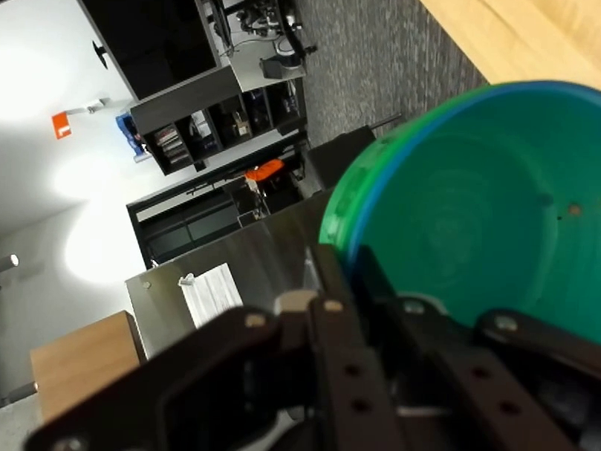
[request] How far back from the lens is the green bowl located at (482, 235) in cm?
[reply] 22
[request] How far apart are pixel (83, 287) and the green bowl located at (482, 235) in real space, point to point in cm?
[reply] 538
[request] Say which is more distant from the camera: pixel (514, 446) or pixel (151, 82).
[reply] pixel (151, 82)
